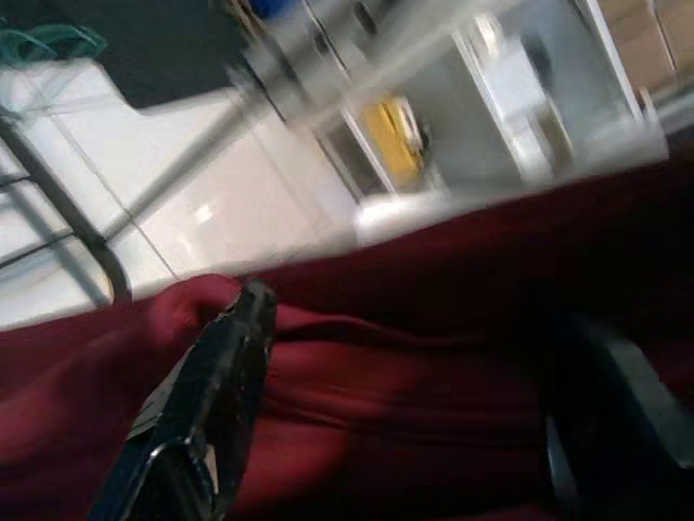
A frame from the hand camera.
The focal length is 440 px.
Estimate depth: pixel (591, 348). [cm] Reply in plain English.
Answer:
The distance between the lens and pixel (591, 348) is 8.0 cm.
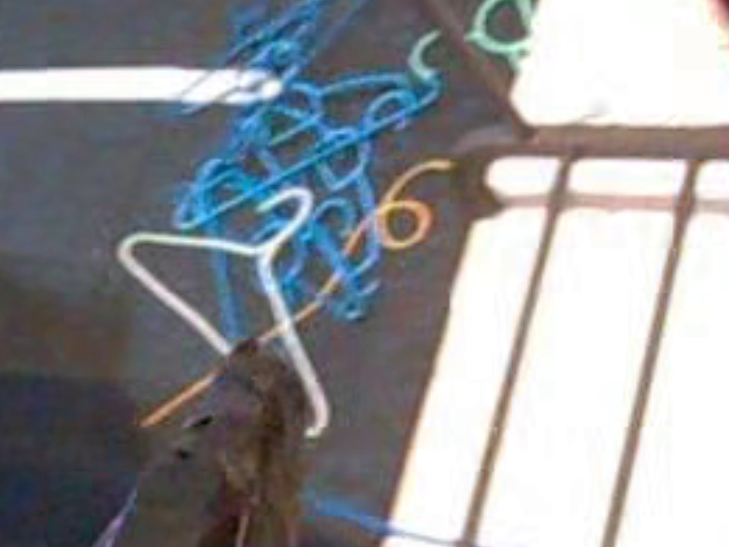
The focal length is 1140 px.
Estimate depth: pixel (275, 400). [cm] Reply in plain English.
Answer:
The distance between the lens and pixel (275, 400) is 9.7 cm.
